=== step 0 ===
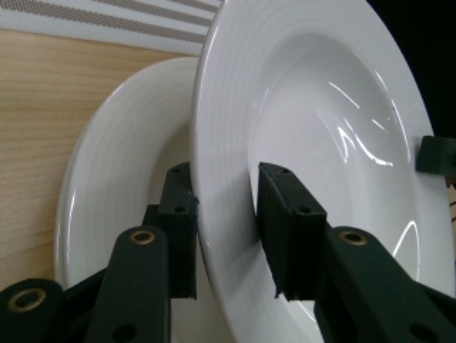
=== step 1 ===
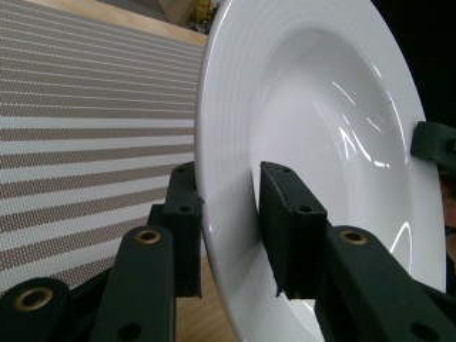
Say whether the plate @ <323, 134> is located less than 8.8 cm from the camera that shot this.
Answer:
No.
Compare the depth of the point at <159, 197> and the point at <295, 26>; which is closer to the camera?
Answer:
point at <295, 26>
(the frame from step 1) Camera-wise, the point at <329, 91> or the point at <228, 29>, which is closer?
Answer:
point at <228, 29>
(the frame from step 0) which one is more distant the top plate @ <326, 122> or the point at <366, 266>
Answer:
top plate @ <326, 122>
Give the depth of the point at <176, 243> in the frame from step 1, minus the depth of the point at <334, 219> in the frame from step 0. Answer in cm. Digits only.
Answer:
-10.5
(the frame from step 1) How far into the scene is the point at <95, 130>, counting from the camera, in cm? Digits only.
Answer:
26.8
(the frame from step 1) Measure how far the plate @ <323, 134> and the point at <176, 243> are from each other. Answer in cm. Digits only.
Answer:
13.4
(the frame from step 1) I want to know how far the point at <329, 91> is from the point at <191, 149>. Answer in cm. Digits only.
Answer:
18.5
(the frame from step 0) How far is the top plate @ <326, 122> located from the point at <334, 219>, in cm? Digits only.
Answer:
5.7
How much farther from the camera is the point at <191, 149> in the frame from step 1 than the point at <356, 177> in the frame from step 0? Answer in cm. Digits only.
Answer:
14.2
